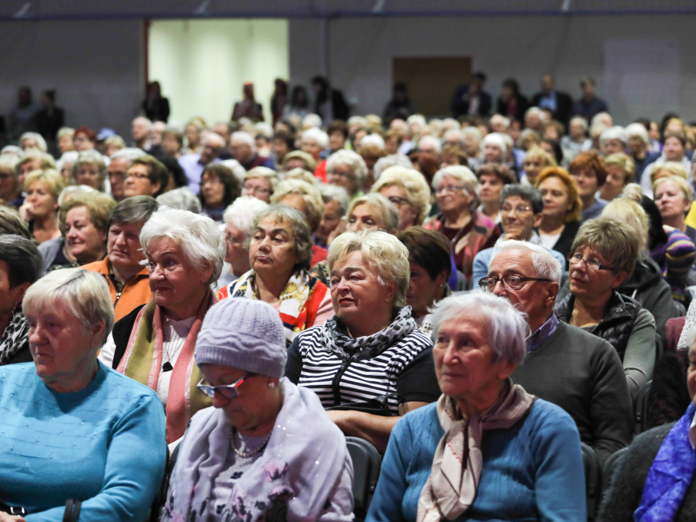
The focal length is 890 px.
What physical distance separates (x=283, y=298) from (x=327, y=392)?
43.7 inches

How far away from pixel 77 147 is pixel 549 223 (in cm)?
792

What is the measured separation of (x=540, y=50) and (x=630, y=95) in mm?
1903

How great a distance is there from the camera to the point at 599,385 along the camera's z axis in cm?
306

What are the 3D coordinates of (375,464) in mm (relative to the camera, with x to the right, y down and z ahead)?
(84, 625, 2735)

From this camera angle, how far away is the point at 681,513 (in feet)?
7.42

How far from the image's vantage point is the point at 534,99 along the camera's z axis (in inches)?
638

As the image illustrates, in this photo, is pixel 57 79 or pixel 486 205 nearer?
pixel 486 205

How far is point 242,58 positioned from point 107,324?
1763 centimetres

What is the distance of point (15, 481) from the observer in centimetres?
259

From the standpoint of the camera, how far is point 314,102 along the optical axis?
57.2 ft

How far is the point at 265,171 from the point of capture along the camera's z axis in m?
6.79

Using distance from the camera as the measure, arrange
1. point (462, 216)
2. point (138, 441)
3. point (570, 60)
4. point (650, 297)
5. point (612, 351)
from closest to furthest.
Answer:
point (138, 441) → point (612, 351) → point (650, 297) → point (462, 216) → point (570, 60)

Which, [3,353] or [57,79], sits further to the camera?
[57,79]

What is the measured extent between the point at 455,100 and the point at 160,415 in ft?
47.8

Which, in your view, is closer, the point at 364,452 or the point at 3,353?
the point at 364,452

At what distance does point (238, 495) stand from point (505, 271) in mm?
1390

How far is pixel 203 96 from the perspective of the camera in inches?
790

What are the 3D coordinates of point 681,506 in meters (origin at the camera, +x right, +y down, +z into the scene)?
(0.84, 0.62, 2.26)

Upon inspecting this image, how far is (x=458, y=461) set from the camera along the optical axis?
2.39 metres

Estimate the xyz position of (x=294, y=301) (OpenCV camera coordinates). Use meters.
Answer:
(-0.25, 0.19, 4.17)

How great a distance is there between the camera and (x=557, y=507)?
2323mm

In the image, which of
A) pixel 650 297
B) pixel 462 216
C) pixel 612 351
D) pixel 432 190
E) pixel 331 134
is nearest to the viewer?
pixel 612 351
